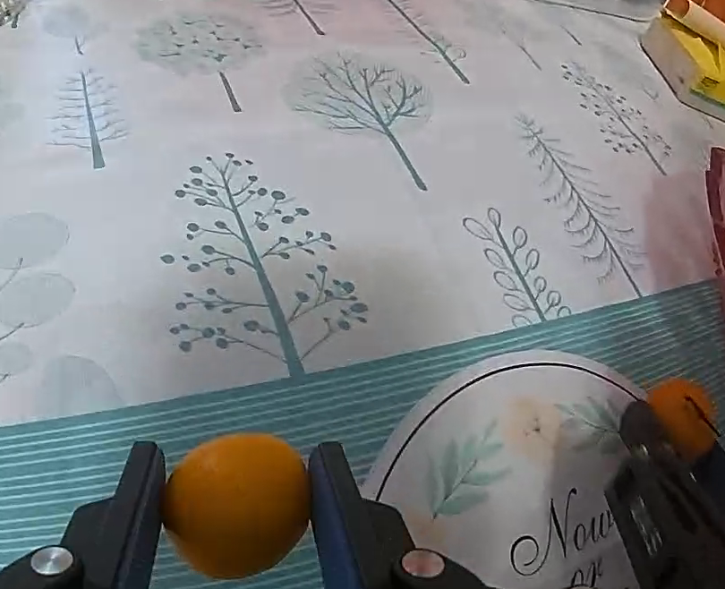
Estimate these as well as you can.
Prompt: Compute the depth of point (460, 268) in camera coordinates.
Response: Looking through the camera, point (460, 268) is about 272 millimeters away.

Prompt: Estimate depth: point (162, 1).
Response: Along the camera's viewing axis, point (162, 1) is 357 millimeters out.

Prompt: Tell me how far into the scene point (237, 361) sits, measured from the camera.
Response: Seen from the camera, point (237, 361) lies at a depth of 217 millimeters.

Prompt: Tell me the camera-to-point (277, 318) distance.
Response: The range from the camera to point (277, 318) is 232 millimeters.

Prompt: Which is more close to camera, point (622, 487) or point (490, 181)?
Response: In the depth comparison of point (622, 487) and point (490, 181), the closer one is point (622, 487).

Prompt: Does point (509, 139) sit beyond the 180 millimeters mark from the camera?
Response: yes

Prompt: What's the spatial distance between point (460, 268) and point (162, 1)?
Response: Between point (460, 268) and point (162, 1), the distance is 297 millimeters.

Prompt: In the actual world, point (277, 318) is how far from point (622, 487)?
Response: The segment joining point (277, 318) and point (622, 487) has a length of 152 millimeters.

